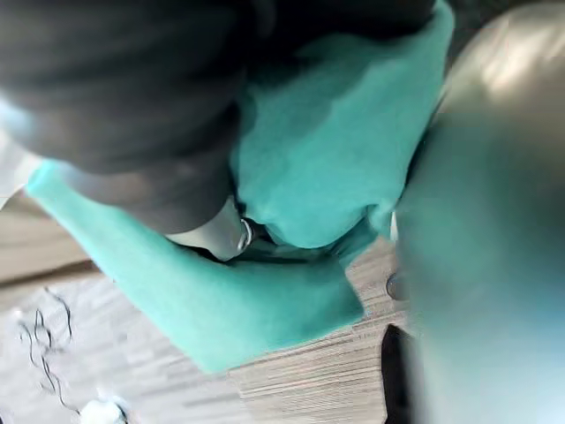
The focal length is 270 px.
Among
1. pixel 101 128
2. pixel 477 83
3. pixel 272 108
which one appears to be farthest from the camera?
pixel 477 83

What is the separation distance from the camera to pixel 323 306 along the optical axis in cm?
11.5

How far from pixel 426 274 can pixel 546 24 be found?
10.2 cm

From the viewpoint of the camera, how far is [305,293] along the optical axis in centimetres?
11.2

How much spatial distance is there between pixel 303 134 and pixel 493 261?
0.069m

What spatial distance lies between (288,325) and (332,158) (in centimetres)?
7.2

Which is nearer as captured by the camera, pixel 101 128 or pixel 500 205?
pixel 101 128

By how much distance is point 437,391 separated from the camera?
11.4 centimetres

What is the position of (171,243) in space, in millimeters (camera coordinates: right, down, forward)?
(-40, 8, 102)

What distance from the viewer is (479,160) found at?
0.089m

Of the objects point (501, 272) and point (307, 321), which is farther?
point (307, 321)

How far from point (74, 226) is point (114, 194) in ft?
0.167

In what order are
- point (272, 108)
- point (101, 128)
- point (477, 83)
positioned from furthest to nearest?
point (477, 83) > point (272, 108) > point (101, 128)

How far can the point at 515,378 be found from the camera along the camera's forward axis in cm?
8.1

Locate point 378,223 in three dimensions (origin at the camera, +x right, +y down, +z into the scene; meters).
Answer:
(0.042, 0.000, 0.110)

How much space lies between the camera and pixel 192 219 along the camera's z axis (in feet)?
0.254

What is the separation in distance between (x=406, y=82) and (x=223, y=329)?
0.365 feet

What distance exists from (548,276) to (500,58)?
0.082 metres

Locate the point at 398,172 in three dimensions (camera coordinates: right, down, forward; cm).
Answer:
(4.2, -1.7, 9.1)

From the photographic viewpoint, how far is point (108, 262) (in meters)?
0.108

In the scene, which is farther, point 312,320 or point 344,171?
point 312,320

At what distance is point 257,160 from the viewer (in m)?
0.079

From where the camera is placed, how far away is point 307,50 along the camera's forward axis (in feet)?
0.220
